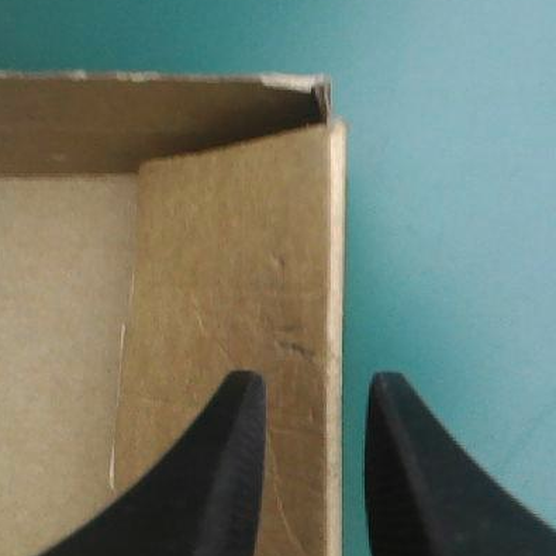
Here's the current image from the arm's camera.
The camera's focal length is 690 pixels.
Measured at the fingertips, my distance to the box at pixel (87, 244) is 19.1 cm.
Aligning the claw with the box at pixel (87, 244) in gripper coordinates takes 9.2 cm left and 3.0 cm down.
